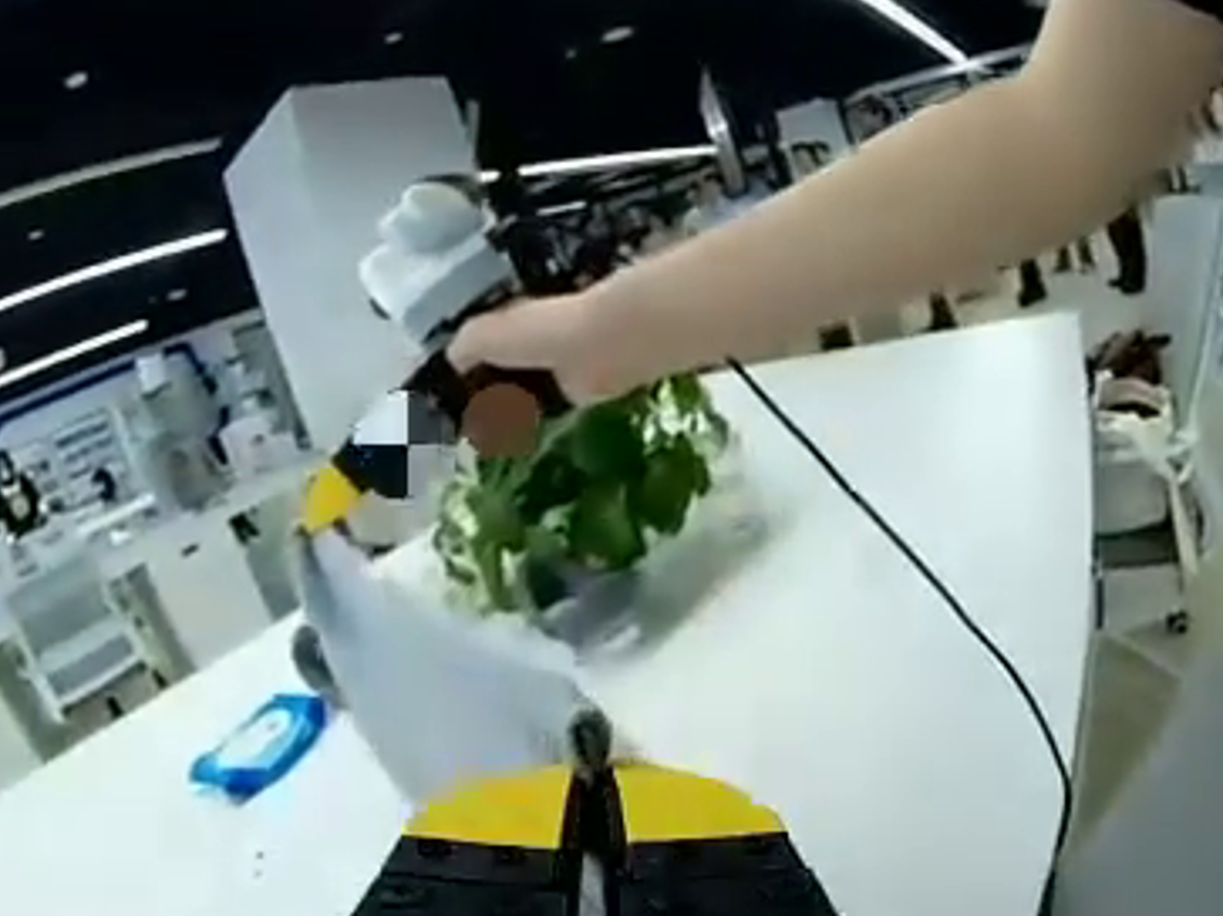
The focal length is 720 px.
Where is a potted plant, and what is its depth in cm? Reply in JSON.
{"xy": [534, 530], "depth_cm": 79.8}
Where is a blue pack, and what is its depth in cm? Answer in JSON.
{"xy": [274, 739], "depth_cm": 68.5}
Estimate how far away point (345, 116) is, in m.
3.374
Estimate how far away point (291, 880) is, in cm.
47.5
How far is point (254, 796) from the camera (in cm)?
61.8
